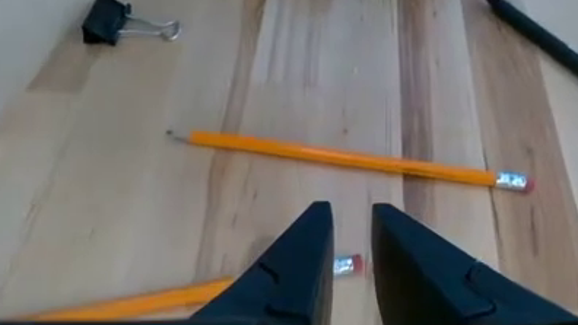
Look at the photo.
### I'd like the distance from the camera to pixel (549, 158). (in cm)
24.5

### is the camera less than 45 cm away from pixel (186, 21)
Yes

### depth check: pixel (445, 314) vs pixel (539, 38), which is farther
pixel (539, 38)

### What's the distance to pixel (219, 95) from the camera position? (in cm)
26.9

